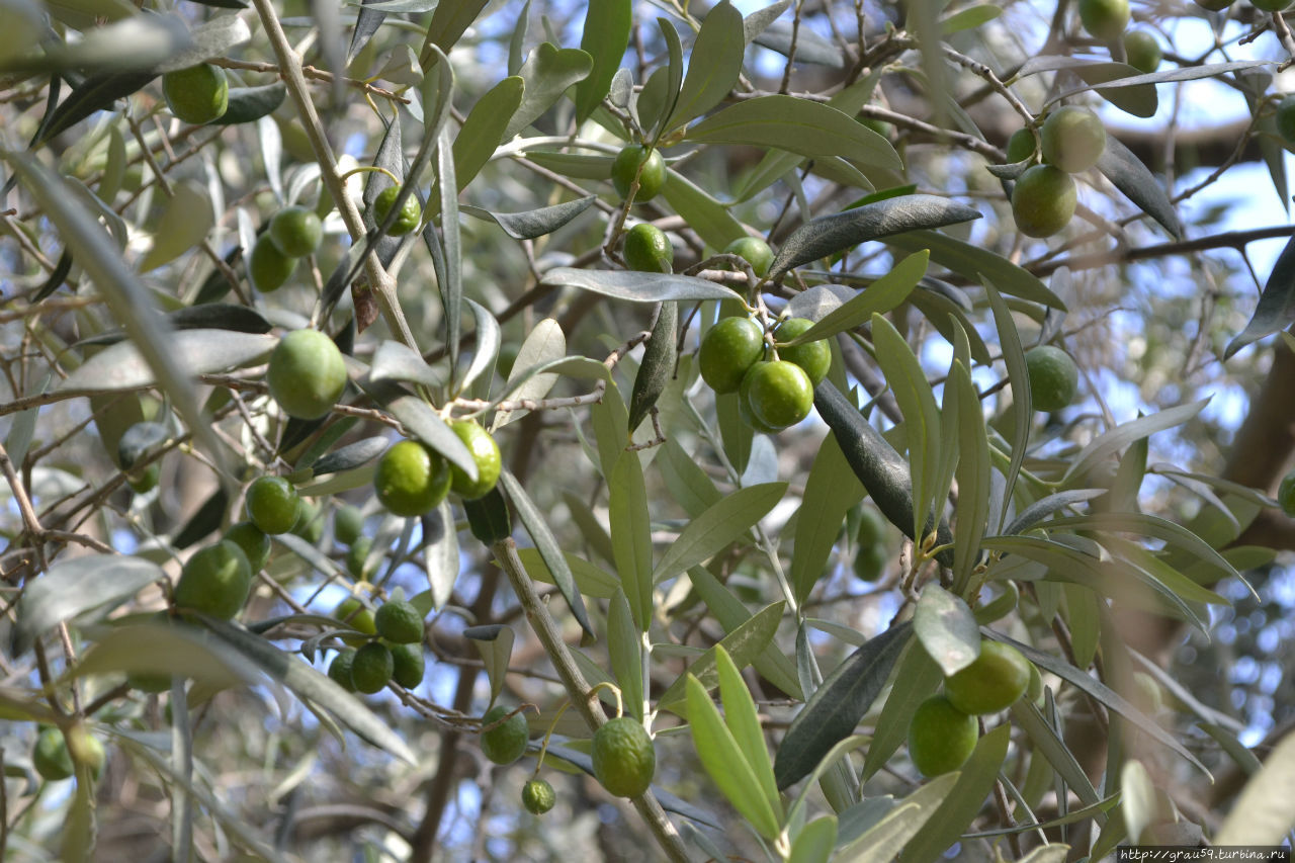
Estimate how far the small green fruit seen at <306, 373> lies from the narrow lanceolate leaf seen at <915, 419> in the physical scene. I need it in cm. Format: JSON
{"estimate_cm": 14.1}
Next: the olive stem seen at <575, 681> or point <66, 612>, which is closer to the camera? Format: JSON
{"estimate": "point <66, 612>"}
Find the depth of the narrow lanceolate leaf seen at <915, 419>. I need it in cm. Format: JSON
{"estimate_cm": 37.1}
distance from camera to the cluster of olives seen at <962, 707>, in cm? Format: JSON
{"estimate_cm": 35.0}
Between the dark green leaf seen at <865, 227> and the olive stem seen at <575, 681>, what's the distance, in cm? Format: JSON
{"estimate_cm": 13.4}
